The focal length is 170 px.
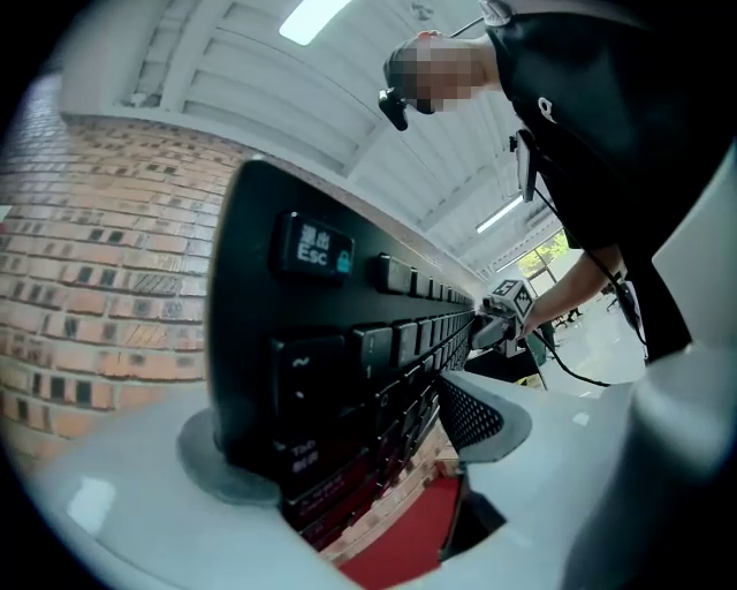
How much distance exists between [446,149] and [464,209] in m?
1.287

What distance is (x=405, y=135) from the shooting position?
1.352 m

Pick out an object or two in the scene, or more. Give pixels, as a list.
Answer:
- corner key (312, 247)

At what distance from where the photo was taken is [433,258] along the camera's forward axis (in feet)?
6.520

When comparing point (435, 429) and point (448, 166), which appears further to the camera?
point (448, 166)

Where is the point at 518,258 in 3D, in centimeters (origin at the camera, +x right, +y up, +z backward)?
(500.1, 108.2, -468.2)

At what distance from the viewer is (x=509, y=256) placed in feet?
15.866

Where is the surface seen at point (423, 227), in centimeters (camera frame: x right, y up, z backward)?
(88.0, 101.9, -262.4)

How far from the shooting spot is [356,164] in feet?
4.670

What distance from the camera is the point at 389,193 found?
196.6 centimetres

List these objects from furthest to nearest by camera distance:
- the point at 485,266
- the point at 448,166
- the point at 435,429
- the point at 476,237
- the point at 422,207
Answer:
the point at 485,266 → the point at 476,237 → the point at 422,207 → the point at 448,166 → the point at 435,429

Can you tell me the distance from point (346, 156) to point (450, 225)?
229.0 cm

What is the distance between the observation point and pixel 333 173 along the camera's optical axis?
4.236 ft

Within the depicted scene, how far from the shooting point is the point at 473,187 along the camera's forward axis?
205.6cm

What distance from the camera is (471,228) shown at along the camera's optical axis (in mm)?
3208

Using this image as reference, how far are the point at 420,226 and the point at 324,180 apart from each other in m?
1.942

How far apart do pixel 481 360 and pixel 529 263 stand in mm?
5944

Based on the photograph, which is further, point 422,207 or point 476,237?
point 476,237
